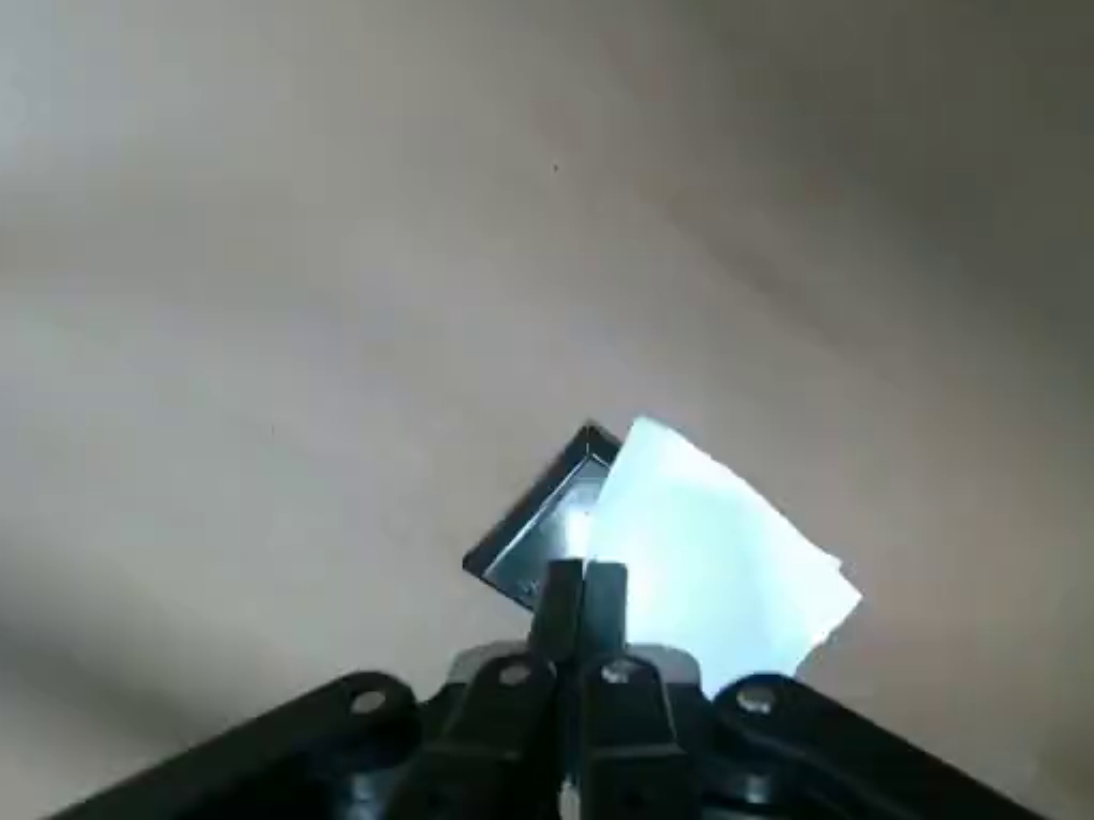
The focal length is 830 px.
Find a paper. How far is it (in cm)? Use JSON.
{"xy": [731, 585], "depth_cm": 21.5}
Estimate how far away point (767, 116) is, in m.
0.468
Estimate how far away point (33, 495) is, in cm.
51.7
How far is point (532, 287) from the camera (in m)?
0.493
